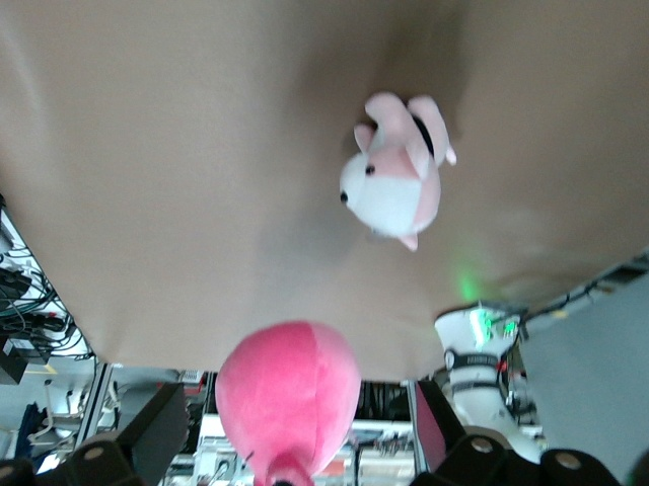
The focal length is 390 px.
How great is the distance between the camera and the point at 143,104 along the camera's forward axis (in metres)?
0.50

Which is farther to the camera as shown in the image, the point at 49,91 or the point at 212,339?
the point at 212,339

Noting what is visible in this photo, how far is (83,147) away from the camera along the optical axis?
0.55 metres

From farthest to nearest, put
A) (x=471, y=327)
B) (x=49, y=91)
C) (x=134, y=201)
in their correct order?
(x=471, y=327) > (x=134, y=201) > (x=49, y=91)

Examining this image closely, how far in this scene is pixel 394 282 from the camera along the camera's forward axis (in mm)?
893

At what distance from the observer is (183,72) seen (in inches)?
18.08

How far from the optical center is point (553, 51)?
0.44m

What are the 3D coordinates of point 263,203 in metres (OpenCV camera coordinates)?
(-0.106, -0.070, 0.657)

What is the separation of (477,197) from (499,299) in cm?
42.5

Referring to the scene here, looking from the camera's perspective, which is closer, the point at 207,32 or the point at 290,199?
the point at 207,32

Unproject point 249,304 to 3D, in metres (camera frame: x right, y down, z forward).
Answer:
(-0.191, 0.149, 0.977)

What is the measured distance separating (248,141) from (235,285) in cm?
43.2

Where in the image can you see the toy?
[289,395]

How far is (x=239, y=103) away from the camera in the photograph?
1.626 ft

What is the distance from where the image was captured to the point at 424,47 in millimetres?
436

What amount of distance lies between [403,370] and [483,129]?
1.12m

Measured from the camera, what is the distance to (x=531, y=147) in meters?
0.56

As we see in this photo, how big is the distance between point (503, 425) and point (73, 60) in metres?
0.98
